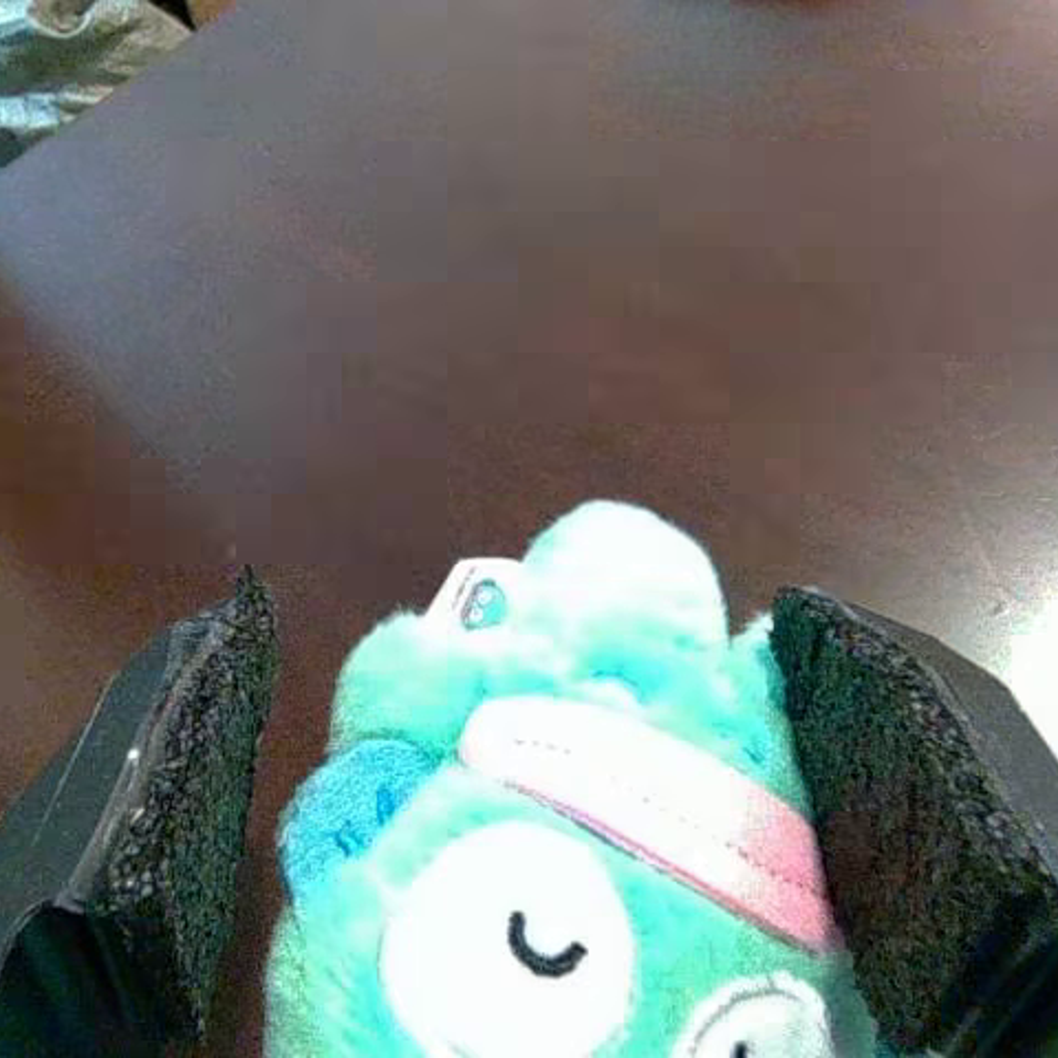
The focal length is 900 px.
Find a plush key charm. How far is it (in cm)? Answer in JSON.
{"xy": [560, 862], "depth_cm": 8.8}
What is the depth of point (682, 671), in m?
0.10
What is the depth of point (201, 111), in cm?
28.2
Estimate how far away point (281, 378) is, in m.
0.20
